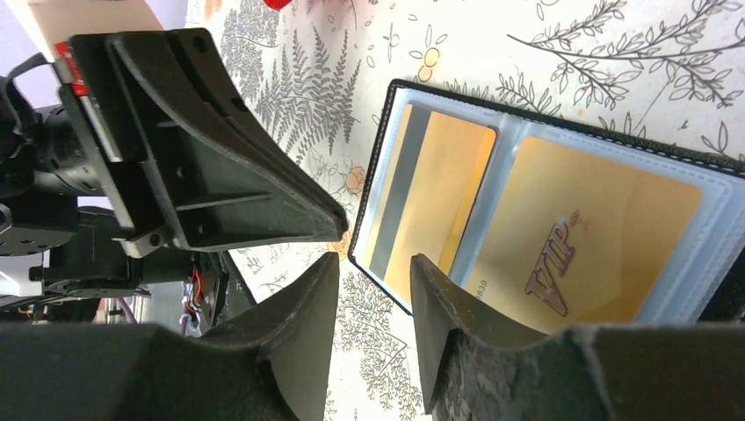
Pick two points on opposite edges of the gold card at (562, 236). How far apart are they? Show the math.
True size: about 5.3 cm
Edge pixels: (495, 211), (659, 274)
Size in pixels = sqrt((659 - 495)^2 + (274 - 211)^2) = 176 px
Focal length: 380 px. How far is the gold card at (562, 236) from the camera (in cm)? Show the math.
Distance from the camera = focal length * true size / size in pixels = 380 * 5.3 / 176 = 11.4 cm
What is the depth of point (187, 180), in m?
0.180
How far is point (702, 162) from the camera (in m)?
0.101
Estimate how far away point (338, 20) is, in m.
0.242
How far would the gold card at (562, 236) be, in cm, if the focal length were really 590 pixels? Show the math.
Distance from the camera = focal length * true size / size in pixels = 590 * 5.3 / 176 = 17.8 cm
